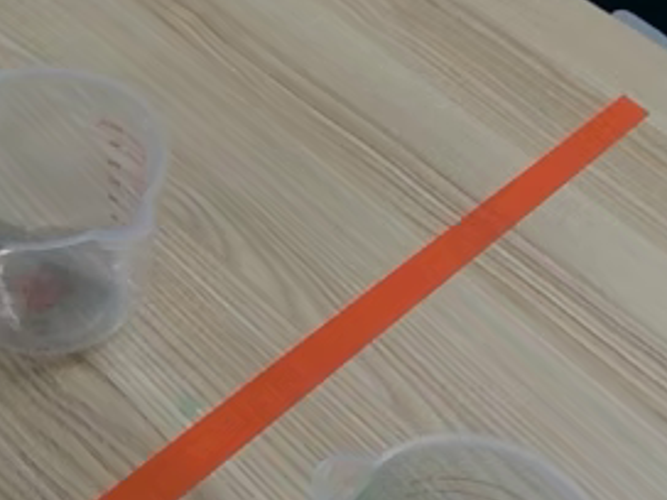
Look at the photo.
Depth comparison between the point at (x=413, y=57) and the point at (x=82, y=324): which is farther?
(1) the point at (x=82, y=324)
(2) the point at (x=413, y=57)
2

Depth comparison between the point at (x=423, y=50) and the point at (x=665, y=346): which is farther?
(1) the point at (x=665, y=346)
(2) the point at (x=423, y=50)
2

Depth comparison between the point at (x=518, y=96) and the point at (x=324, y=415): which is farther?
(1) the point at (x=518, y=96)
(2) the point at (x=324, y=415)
1

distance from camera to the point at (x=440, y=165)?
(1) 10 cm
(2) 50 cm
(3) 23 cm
2

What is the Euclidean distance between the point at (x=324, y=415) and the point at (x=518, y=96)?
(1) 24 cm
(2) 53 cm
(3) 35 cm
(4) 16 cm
1

